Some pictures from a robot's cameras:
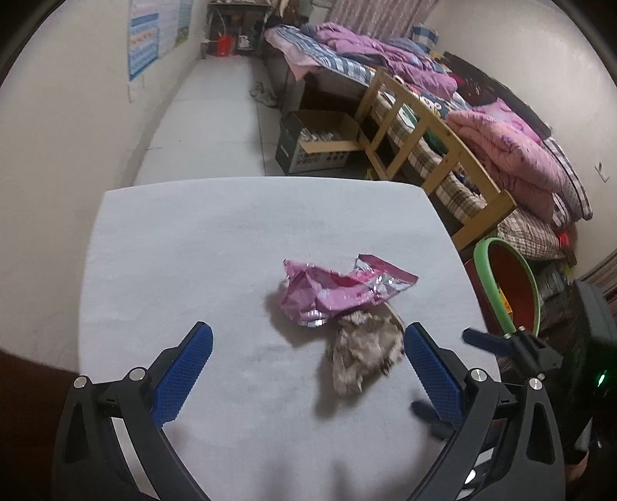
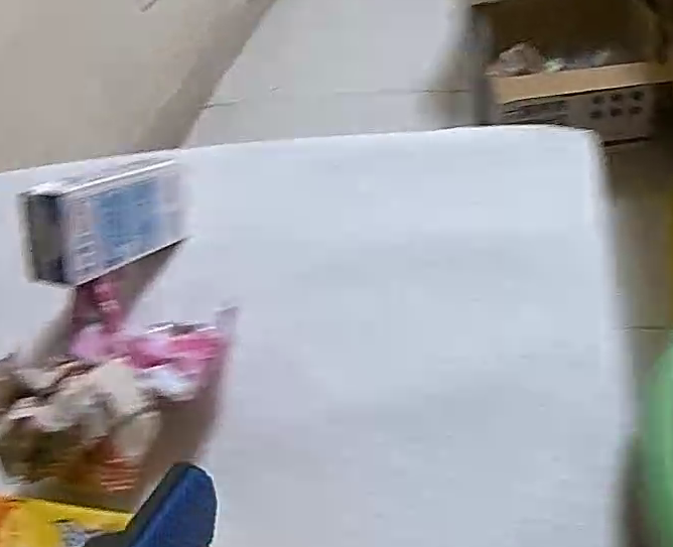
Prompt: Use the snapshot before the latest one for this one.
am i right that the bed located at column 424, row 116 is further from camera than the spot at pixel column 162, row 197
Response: yes

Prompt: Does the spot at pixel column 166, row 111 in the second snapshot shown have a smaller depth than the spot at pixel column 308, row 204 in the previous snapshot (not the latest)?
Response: no

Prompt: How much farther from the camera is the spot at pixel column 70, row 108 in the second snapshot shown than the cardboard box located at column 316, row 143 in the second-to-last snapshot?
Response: 15.4 cm

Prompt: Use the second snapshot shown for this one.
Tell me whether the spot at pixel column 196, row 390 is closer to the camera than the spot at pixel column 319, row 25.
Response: yes

